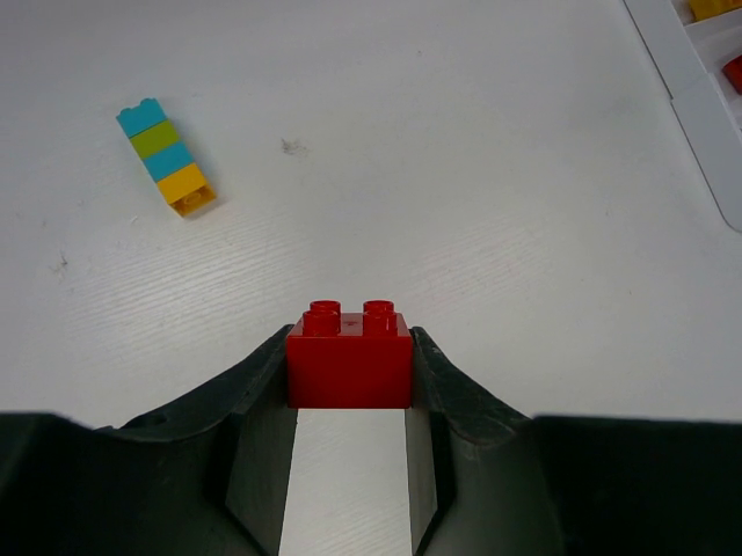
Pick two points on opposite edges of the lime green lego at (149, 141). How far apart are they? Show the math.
True span ≈ 3.1 cm
Endpoints: (134, 149), (174, 129)
Apparent span = √((174 − 134)² + (149 − 129)²) = 45 px
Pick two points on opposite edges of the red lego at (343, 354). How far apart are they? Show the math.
True span ≈ 3.3 cm
Endpoints: (286, 354), (412, 354)
Apparent span = 412 − 286 = 126 px
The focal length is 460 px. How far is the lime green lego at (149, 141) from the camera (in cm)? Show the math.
Depth = focal length × true span / apparent span = 460 × 3.1 / 45 = 31.7 cm
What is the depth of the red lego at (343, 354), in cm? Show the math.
Depth = focal length × true span / apparent span = 460 × 3.3 / 126 = 12.0 cm
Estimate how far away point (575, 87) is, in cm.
39.6
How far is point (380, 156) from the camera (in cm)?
36.9
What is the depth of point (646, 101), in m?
0.400
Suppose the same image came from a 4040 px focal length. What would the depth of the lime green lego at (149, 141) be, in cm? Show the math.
Depth = focal length × true span / apparent span = 4040 × 3.1 / 45 = 278.3 cm
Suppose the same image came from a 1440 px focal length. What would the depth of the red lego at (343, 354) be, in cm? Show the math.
Depth = focal length × true span / apparent span = 1440 × 3.3 / 126 = 37.7 cm
